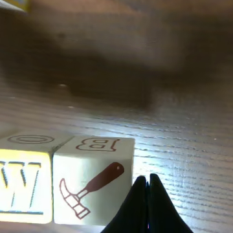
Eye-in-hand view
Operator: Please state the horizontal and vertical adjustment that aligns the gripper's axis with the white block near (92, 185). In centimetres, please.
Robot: Left by 1.9 centimetres; up by 1.3 centimetres.
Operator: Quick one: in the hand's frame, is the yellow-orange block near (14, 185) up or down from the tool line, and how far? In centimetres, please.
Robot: Up by 1.2 centimetres.
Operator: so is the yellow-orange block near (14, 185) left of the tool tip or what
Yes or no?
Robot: Yes.
